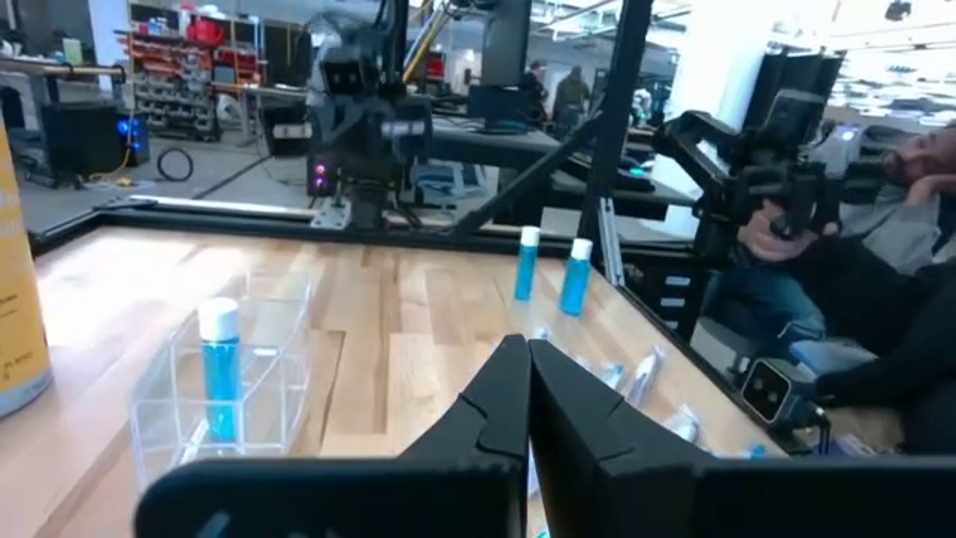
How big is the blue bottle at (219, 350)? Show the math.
Physical size ~ 9.7 cm
Edge pixels: (218, 298), (223, 441)
Apparent size = sqrt((223 - 218)**2 + (441 - 298)**2) = 143 px
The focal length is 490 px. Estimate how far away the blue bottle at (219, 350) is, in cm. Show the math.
Distance from the camera = focal length * physical size / apparent size = 490 * 9.7 / 143 = 33.2 cm
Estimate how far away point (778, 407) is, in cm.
40.4
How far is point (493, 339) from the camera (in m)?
0.506
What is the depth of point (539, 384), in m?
0.085
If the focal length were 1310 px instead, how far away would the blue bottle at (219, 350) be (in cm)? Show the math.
Distance from the camera = focal length * physical size / apparent size = 1310 * 9.7 / 143 = 88.9 cm
